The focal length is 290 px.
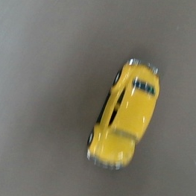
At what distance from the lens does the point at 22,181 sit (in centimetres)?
29.4

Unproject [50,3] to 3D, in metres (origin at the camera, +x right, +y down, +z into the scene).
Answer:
(-0.045, -0.089, 0.277)

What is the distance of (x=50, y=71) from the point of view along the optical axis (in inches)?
11.25

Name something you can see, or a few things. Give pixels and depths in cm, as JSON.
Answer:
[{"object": "car", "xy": [123, 113], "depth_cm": 26.9}]

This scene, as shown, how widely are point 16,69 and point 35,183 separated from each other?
11.9cm

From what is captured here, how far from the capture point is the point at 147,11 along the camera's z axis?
30.0 centimetres

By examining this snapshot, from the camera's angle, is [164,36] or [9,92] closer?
[9,92]

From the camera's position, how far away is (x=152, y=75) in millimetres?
281

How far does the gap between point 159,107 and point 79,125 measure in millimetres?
91

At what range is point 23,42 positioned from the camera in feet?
0.907

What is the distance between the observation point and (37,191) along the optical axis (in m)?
0.300

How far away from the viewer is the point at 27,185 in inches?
11.66

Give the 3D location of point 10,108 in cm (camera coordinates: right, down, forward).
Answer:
(-8.6, 1.0, 28.2)

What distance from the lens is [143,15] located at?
0.983 ft

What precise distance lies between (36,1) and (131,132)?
15.2cm

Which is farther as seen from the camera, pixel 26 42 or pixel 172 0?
pixel 172 0

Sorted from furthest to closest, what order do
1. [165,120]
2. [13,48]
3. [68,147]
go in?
[165,120]
[68,147]
[13,48]

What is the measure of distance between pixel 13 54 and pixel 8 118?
0.062 meters
